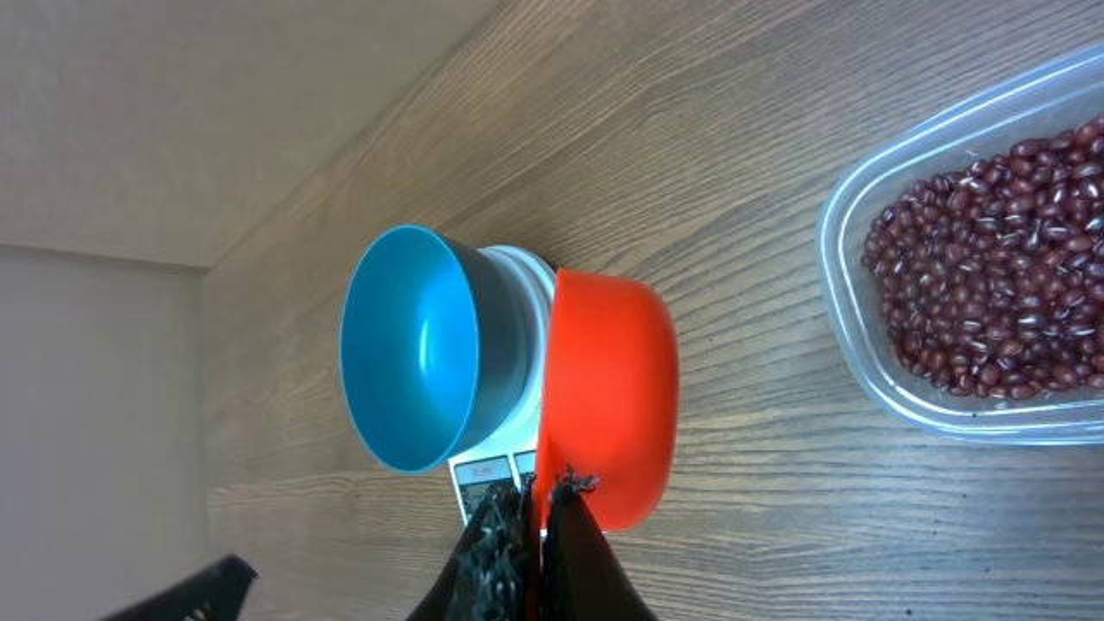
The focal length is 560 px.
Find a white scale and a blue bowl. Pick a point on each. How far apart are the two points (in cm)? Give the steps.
White scale: at (495, 463), depth ≈ 42.9 cm
Blue bowl: at (435, 345), depth ≈ 45.4 cm
Offset in the image plane ≈ 10.2 cm
Depth offset = 45.4 - 42.9 = 2.5 cm
Straight-line distance = √(offset in the image plane² + depth offset²) = √(10.2² + 2.5²) = 10.5 cm
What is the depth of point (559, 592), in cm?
6.6
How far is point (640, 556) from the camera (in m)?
0.364
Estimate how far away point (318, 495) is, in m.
0.665
